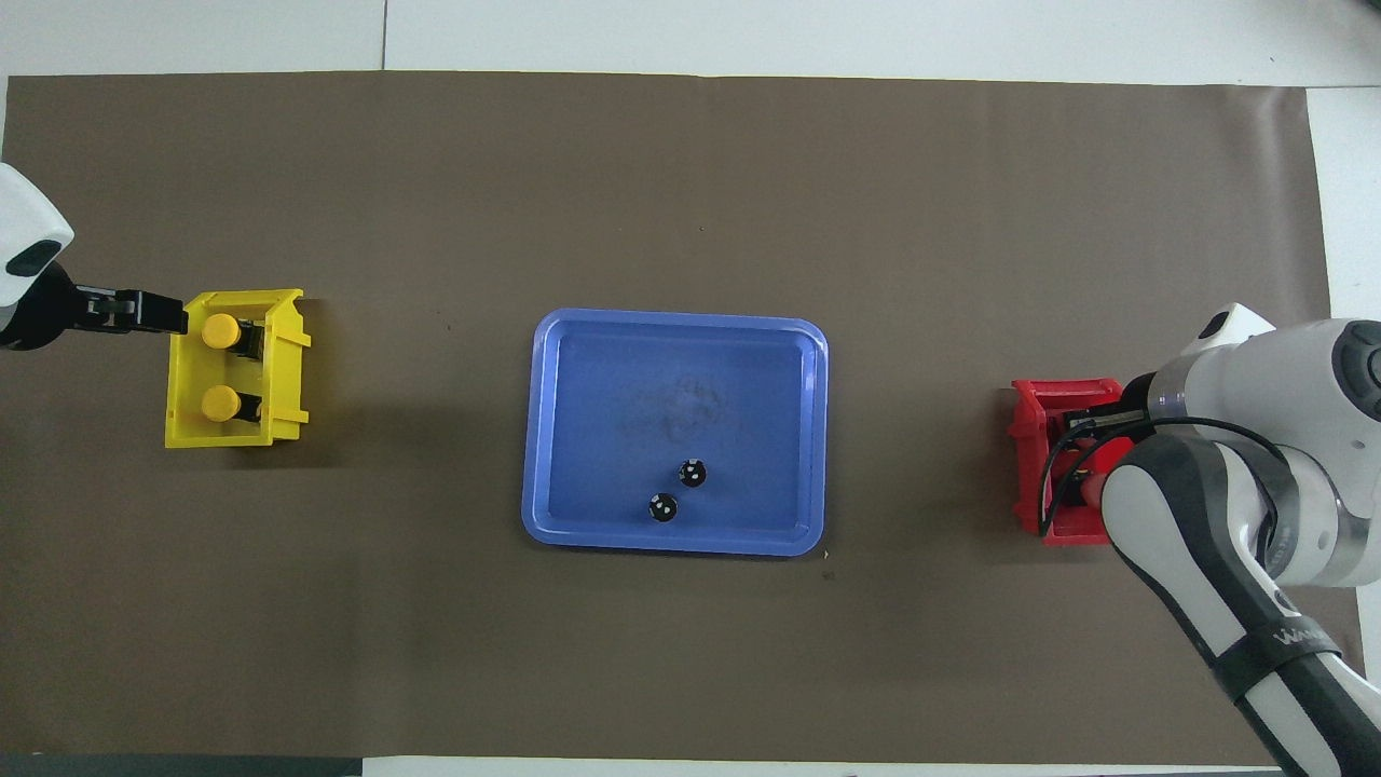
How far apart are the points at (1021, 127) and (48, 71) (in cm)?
119.9
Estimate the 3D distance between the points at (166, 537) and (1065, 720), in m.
1.03
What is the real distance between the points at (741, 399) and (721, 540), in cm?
16.0
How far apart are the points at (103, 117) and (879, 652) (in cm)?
112.3
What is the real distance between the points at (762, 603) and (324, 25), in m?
0.88
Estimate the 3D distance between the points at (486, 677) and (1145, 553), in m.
0.66
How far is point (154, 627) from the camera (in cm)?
82.3
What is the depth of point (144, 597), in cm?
83.2
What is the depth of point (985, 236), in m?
0.88
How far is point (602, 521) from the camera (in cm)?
83.9
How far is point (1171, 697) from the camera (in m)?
0.82
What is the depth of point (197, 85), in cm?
90.0
